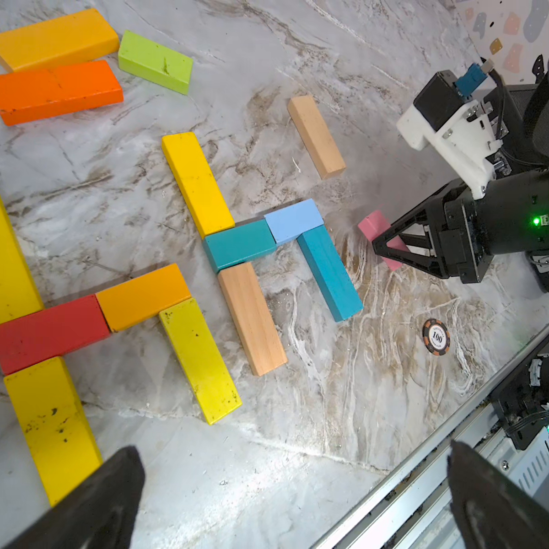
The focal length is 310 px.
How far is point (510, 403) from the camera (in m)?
0.37
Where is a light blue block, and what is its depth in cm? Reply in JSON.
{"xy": [315, 243], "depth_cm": 30.7}
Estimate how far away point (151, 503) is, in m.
0.22
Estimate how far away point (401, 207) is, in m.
0.39
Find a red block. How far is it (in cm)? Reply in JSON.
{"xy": [41, 336], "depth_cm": 20.1}
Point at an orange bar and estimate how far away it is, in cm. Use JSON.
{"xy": [29, 96], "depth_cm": 23.5}
